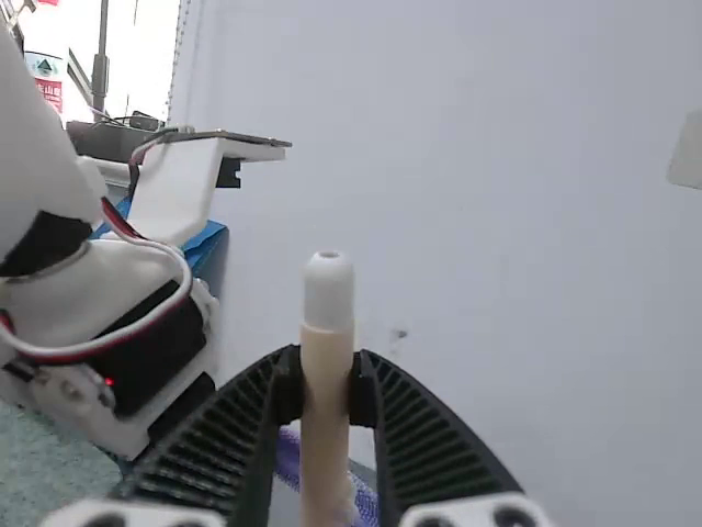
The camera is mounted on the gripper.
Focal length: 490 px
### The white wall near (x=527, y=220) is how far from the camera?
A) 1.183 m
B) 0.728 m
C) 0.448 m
C) 0.448 m

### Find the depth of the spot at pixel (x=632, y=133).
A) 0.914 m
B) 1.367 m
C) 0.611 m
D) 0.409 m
D) 0.409 m

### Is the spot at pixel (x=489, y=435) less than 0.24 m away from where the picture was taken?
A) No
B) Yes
A) No

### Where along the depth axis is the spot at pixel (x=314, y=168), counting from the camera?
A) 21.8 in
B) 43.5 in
A) 21.8 in

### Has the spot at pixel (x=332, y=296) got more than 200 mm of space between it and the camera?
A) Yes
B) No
B) No

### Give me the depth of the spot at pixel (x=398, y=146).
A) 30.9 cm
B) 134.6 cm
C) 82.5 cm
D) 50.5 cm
D) 50.5 cm

